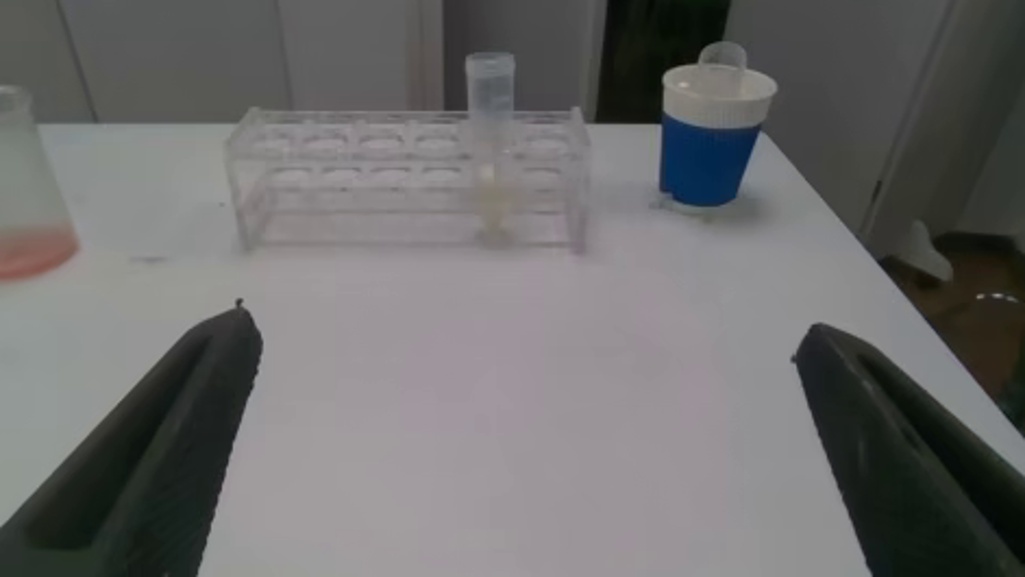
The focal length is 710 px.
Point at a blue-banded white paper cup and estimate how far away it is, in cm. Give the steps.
Position in the image: (719, 94)
Endpoints: (713, 205), (722, 44)
Span in the image = sqrt((722 - 713)^2 + (205 - 44)^2) = 161 px
Real span ≈ 11.4 cm
Distance from the camera = focal length * real span / span in the image = 710 * 11.4 / 161 = 50.3 cm
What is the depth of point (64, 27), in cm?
130.6
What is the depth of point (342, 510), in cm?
31.7
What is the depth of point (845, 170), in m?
1.555
